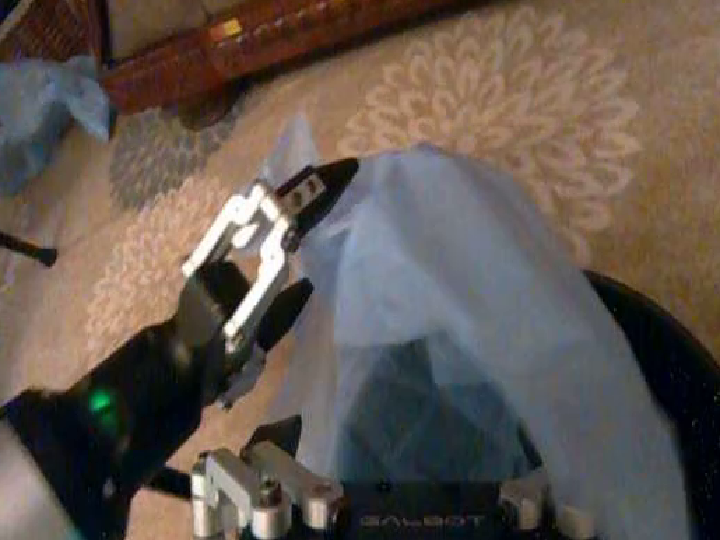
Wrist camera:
Query: Compare the depth of the spot at (696, 10) and the spot at (7, 244). Which is farther?
Result: The spot at (7, 244)
Query: Is the spot at (14, 37) nearer the camera than the spot at (656, 122) is?
Result: No
Query: Q: distance between the spot at (172, 483) and the spot at (696, 10)?
Result: 758 mm
Query: Order the spot at (172, 483) and the spot at (445, 32) by distance to the camera: which is closest?
Result: The spot at (172, 483)
Query: The spot at (250, 42) is how far from the camera?
Result: 779 mm
Query: How far does the spot at (445, 32) sit from the spot at (7, 244)?
Result: 847 mm
